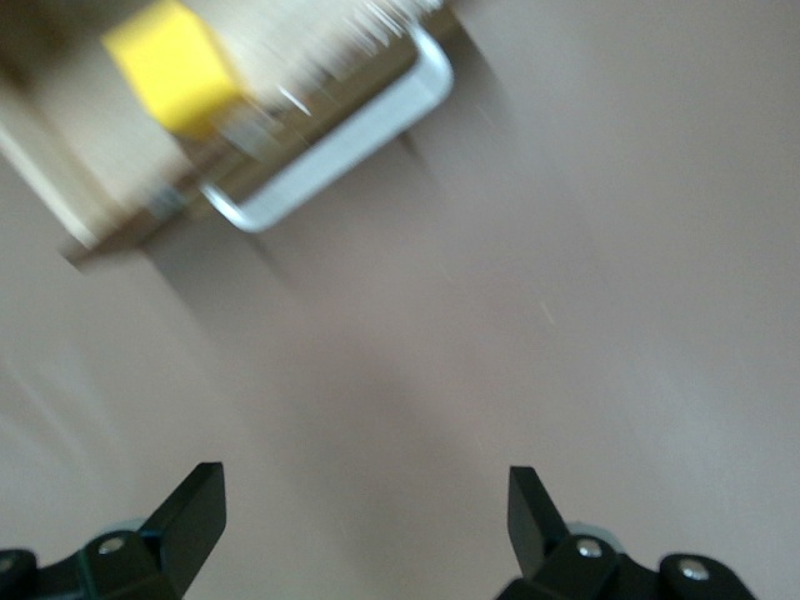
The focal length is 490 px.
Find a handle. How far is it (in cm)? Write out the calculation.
Pixel: (420, 90)
Edge pixels: (226, 217), (443, 52)
Size in pixels = √((443 − 226)² + (217 − 52)²) = 273 px
True size ≈ 16.9 cm
Distance from the camera = focal length × true size / size in pixels = 490 × 16.9 / 273 = 30.3 cm
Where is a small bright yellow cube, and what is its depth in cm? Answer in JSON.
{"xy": [168, 55], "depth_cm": 27.2}
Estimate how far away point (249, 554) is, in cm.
51.8
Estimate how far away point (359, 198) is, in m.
0.45
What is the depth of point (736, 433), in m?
0.47
